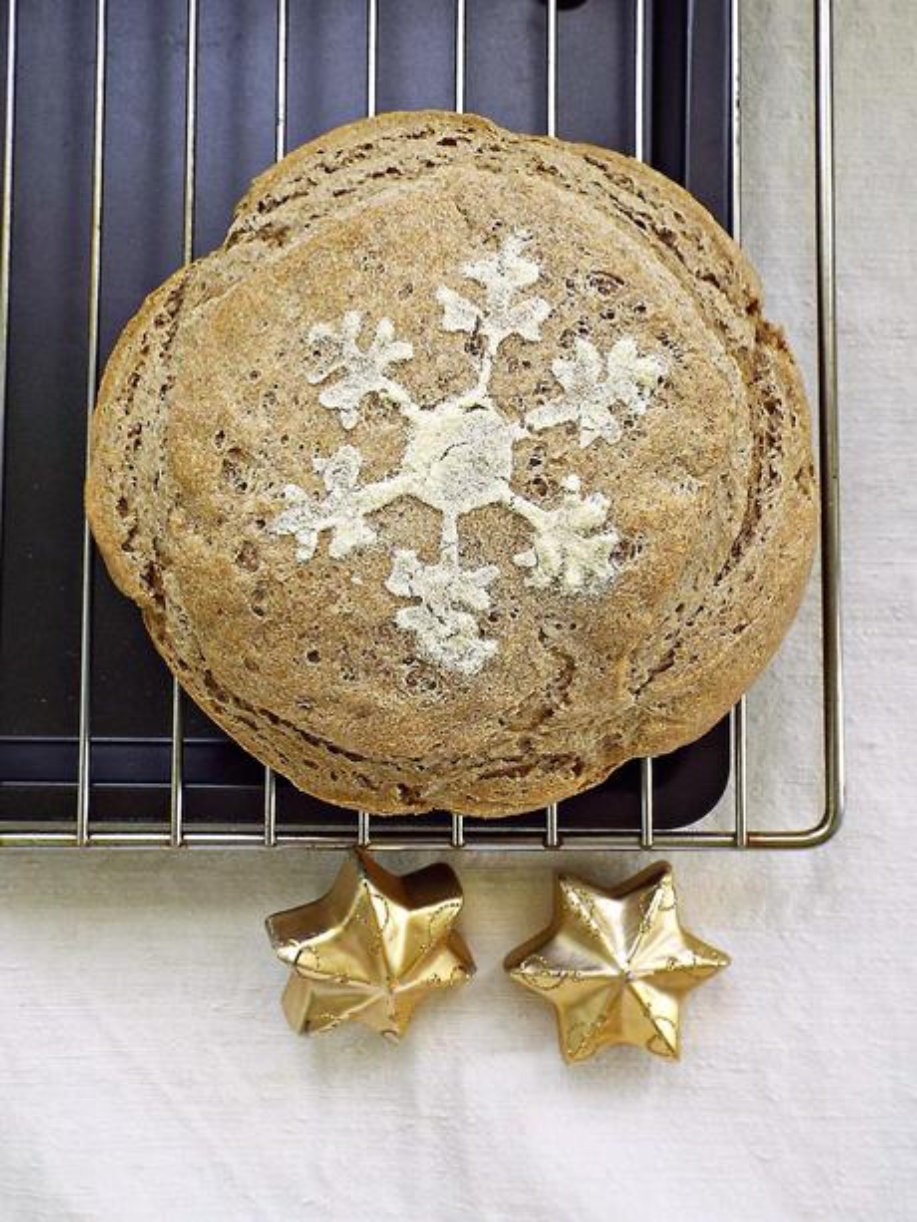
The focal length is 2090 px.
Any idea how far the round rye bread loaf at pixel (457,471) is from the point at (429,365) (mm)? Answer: ~35 mm
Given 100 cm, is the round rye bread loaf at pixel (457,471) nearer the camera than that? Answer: Yes
